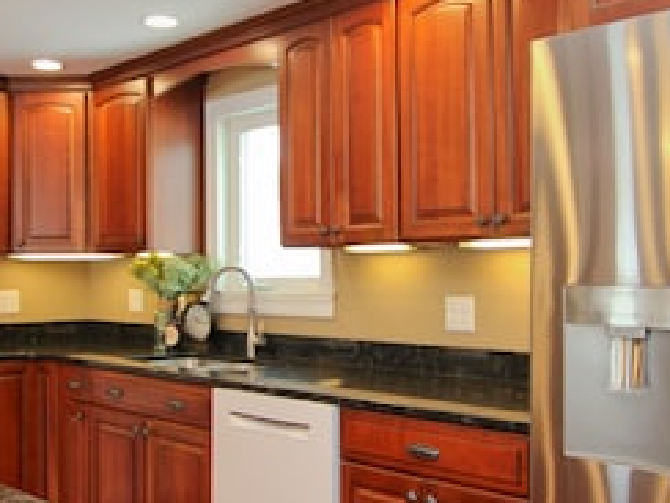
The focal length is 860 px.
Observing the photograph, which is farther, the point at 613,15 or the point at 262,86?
the point at 262,86

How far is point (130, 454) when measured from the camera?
11.3ft

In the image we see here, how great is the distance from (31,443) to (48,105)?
1633 mm

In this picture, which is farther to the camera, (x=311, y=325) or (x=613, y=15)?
(x=311, y=325)

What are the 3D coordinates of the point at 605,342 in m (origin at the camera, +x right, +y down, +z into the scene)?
(0.56, 0.19, 1.77)

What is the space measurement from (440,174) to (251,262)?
4.94 ft

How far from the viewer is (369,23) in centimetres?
287

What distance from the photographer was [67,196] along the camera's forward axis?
426 cm

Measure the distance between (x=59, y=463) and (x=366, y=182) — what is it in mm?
2077

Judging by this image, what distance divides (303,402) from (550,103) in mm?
1256

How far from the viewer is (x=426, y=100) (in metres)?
2.66

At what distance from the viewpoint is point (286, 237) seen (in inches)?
124

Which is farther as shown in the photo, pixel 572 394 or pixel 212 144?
pixel 212 144

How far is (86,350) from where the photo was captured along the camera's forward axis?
440cm

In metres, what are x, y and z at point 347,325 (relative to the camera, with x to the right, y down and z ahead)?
(0.05, 0.29, 3.41)

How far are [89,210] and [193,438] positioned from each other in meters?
1.58

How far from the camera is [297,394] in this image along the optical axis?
270 centimetres

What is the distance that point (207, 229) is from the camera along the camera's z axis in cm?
407

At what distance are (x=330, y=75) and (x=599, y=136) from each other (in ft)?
4.53

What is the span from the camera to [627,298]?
1728mm

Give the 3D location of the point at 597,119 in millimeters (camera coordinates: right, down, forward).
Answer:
(553, -277, 1808)
